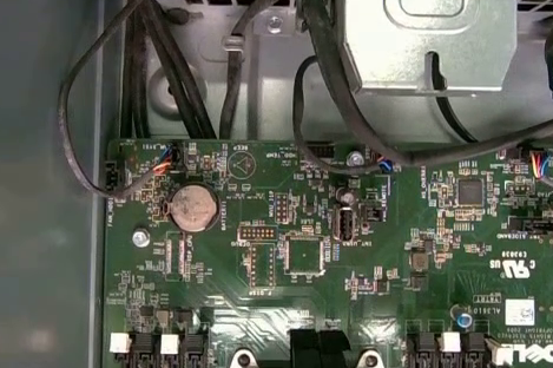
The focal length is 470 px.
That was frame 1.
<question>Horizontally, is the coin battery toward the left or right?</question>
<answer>left</answer>
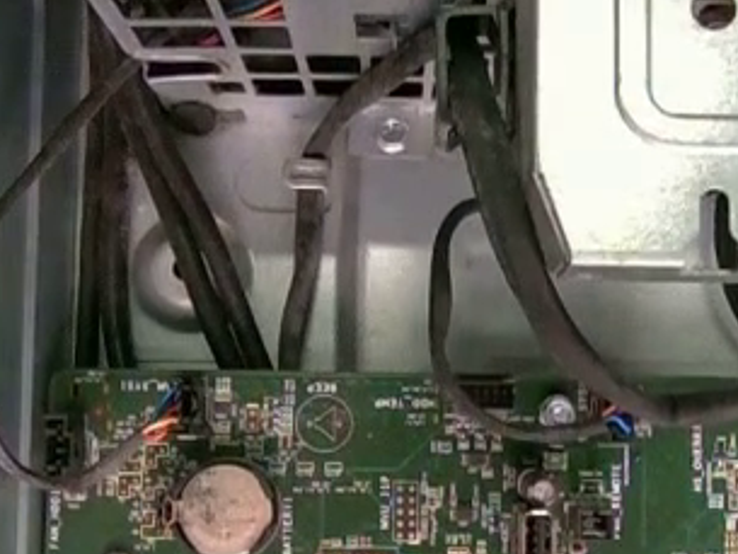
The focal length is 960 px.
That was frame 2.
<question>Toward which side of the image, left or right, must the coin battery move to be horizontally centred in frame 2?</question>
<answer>right</answer>
